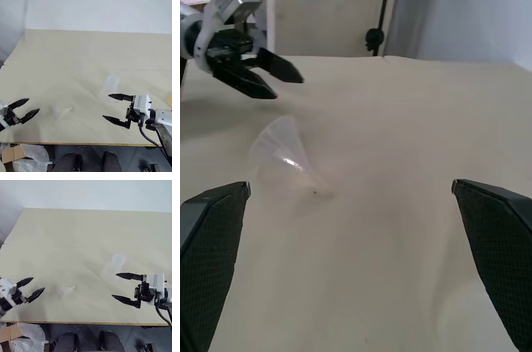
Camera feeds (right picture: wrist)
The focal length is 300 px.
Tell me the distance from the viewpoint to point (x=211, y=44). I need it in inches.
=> 12.3 in
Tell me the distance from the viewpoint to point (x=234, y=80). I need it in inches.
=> 12.9 in
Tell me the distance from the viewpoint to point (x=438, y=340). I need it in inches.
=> 7.4 in
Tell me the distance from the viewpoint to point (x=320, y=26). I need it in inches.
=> 33.1 in
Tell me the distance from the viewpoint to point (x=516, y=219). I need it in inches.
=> 2.8 in
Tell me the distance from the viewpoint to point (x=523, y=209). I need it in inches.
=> 2.9 in
